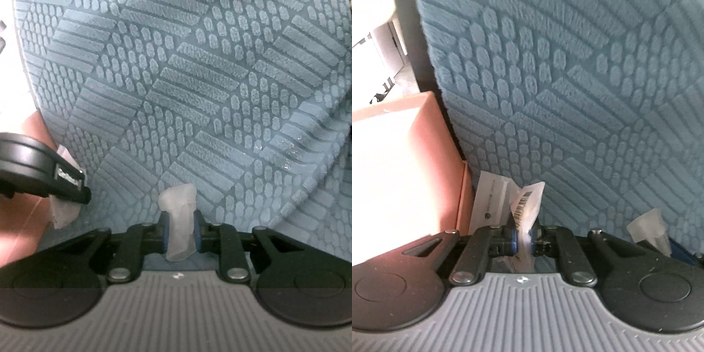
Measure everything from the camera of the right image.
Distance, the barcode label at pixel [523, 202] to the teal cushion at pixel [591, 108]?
3.4 inches
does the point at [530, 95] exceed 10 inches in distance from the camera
no
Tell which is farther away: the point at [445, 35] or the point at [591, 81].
the point at [591, 81]
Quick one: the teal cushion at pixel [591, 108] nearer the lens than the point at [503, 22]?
no
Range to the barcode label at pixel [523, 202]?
4.9 inches
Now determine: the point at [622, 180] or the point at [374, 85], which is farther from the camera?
the point at [374, 85]
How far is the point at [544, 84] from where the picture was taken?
5.1 inches
